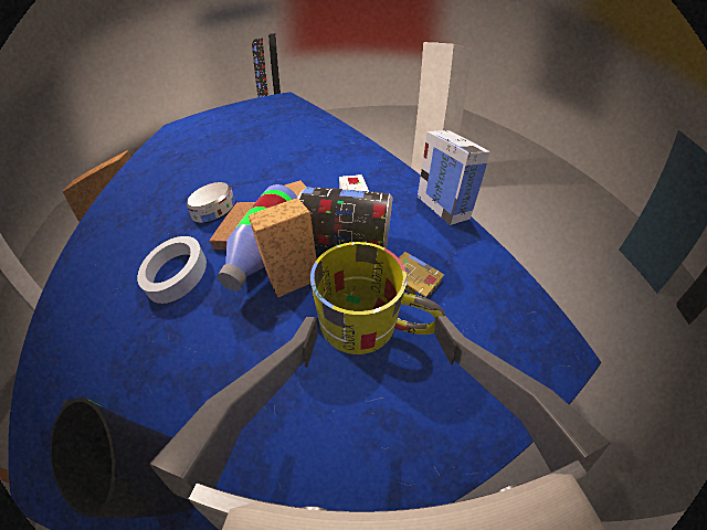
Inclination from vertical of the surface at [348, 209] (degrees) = 55
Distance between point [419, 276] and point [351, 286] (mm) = 77
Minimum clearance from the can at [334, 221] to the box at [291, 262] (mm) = 10
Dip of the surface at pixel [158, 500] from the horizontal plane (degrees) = 89
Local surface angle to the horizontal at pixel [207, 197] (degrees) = 1
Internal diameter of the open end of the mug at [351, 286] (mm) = 72
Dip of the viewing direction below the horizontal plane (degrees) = 46
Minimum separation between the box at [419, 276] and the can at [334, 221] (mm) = 15
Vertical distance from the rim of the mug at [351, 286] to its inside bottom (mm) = 68
